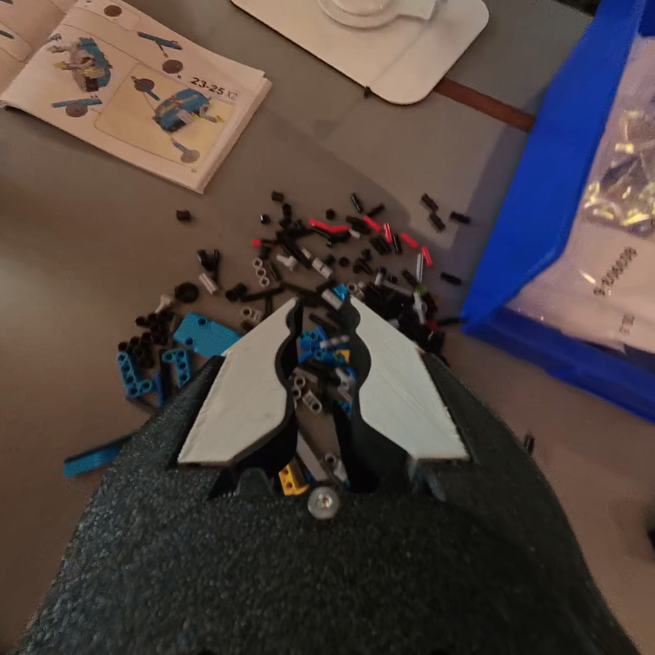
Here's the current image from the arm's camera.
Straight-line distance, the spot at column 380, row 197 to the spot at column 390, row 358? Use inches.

approximately 7.2 inches

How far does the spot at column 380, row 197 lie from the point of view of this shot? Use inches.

approximately 9.0 inches

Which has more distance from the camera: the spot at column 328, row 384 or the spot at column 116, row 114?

the spot at column 116, row 114

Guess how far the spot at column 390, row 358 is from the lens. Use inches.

approximately 3.6 inches

